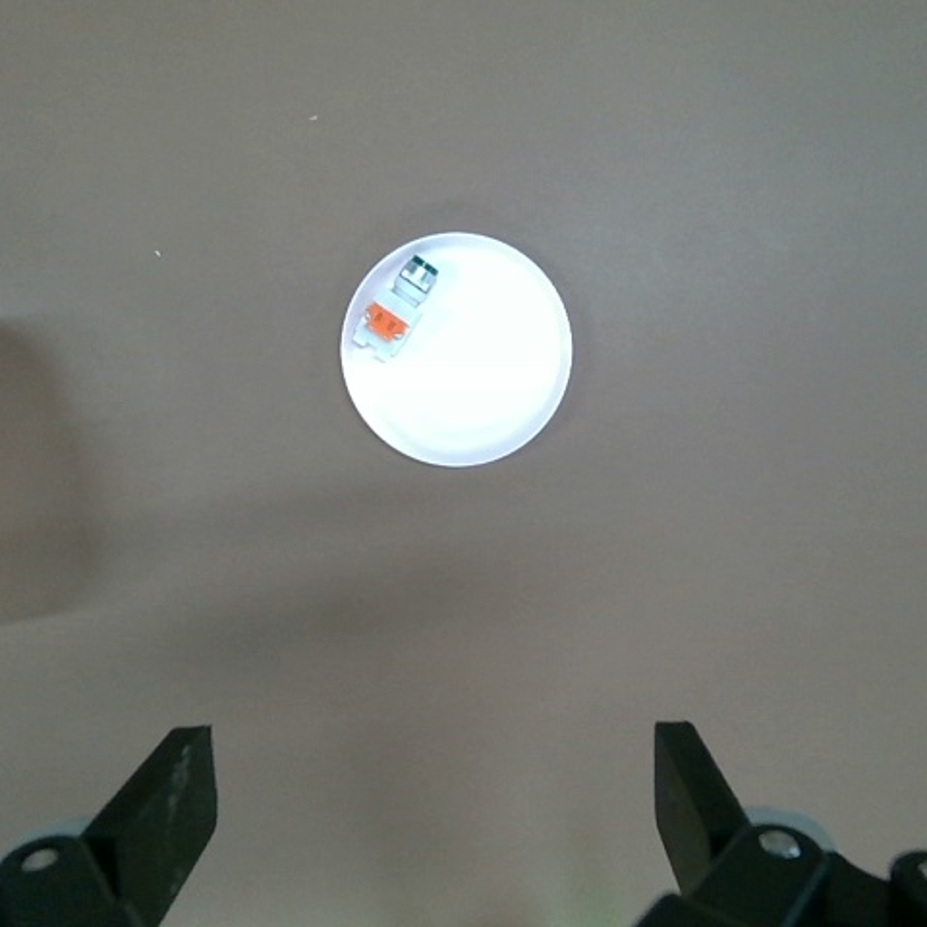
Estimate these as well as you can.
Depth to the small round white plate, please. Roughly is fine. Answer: 61 cm
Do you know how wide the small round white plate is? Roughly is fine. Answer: 18 cm
